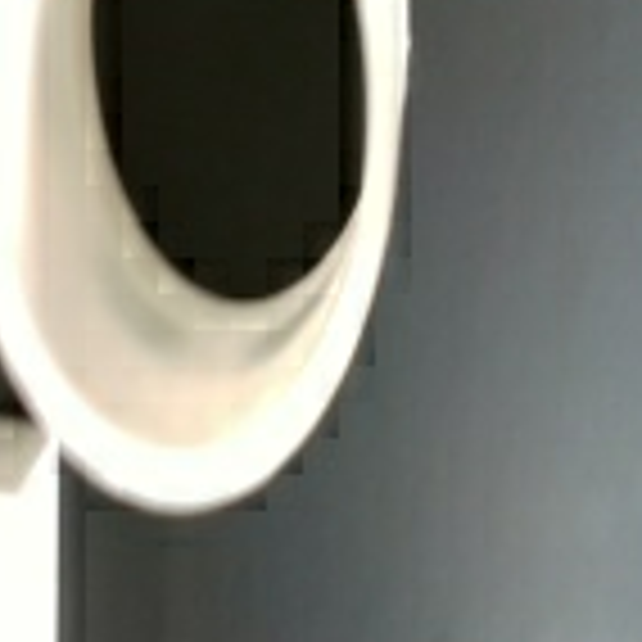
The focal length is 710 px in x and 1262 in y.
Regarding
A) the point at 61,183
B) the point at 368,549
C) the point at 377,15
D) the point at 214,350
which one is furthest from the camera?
the point at 368,549

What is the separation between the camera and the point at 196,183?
0.647ft

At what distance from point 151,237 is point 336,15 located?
0.062m

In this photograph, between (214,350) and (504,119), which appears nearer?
(214,350)

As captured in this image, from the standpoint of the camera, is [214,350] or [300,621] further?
[300,621]

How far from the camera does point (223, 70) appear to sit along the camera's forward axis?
0.634 feet

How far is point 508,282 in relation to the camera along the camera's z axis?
0.668 feet

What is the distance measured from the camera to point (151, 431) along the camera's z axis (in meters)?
0.107

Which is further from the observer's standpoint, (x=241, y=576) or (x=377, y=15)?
(x=241, y=576)

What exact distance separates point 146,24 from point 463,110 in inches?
3.39

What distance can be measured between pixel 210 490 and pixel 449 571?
130mm

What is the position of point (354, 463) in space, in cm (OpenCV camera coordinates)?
(1.0, 2.4, 21.0)

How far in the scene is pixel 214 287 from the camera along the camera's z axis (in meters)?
0.201

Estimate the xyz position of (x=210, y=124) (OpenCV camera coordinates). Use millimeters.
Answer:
(-30, -30, 195)

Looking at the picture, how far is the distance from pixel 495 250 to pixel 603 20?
0.140ft

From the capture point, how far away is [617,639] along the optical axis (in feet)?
0.721

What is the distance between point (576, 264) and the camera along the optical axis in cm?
20.4

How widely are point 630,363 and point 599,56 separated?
50 millimetres

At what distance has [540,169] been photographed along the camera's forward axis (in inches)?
7.85

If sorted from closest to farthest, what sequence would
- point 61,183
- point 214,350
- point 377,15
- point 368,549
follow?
point 377,15
point 61,183
point 214,350
point 368,549

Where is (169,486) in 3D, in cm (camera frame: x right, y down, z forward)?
(-2.2, 1.3, 10.1)

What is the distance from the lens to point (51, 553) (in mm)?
208

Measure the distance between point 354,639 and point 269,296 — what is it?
66mm
